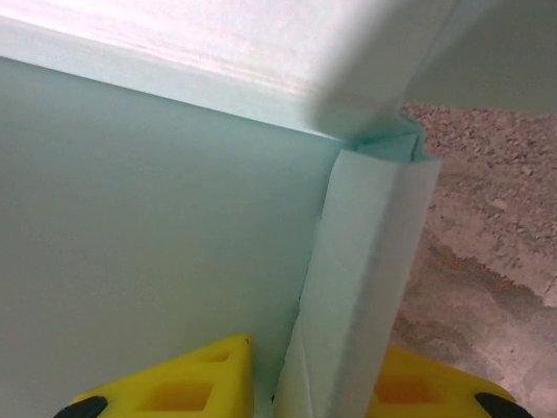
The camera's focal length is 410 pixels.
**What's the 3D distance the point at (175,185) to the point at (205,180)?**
0.007 meters

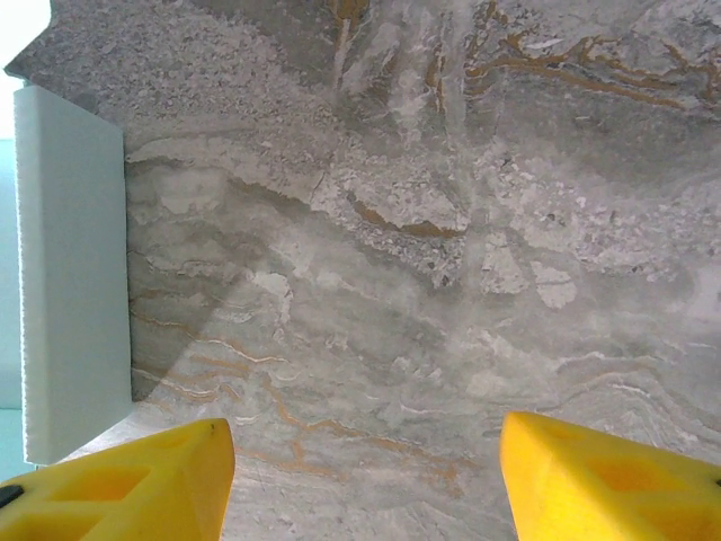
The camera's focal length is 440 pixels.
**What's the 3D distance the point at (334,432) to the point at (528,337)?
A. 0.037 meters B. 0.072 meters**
B. 0.072 meters

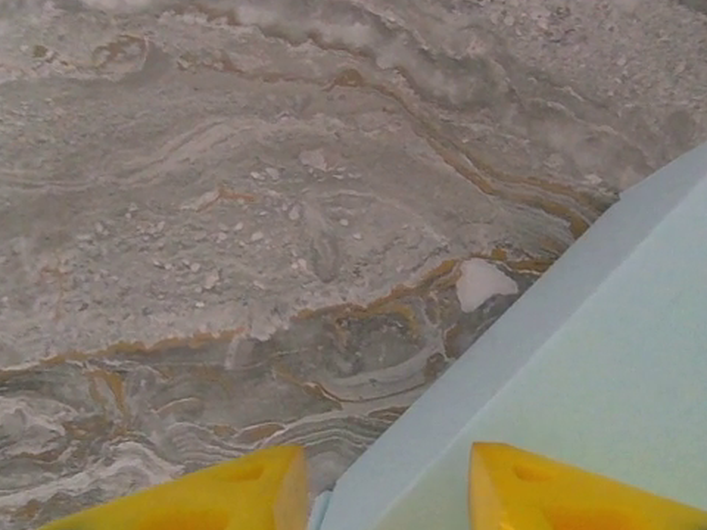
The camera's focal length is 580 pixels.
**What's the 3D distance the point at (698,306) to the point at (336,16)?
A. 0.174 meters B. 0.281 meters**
A. 0.174 meters

